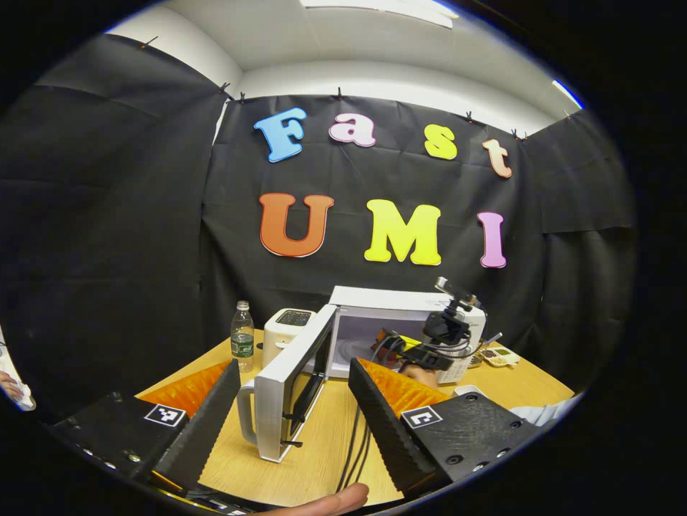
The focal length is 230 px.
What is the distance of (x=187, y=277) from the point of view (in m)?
0.76

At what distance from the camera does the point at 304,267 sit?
3.006 ft

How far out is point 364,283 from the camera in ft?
3.09

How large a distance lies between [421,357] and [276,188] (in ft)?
2.92

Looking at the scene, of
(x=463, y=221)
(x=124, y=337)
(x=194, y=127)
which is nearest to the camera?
(x=124, y=337)

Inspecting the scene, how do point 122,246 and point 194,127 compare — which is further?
point 194,127

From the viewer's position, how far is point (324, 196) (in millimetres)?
935

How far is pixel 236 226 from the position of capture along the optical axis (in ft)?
2.88

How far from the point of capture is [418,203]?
0.98m

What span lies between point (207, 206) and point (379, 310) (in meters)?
0.85

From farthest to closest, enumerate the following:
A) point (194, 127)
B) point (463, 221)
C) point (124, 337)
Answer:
point (463, 221)
point (194, 127)
point (124, 337)

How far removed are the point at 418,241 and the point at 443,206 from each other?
0.24 metres

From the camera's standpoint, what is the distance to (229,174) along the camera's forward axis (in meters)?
0.88

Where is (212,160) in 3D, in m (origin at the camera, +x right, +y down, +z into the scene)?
(-0.589, -0.533, 0.850)

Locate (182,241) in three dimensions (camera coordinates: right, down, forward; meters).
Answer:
(-0.625, -0.080, 0.730)

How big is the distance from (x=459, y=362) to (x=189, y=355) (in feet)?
3.36

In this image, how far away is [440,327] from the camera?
0.35 meters

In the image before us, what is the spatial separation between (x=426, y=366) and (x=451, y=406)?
0.30 metres

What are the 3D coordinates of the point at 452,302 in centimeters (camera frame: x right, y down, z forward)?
(19.3, 8.5, 36.0)

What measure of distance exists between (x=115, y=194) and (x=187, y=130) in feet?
1.50

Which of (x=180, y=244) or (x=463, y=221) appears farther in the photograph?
(x=463, y=221)

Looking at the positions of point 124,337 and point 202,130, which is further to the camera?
point 202,130

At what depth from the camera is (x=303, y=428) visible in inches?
12.34
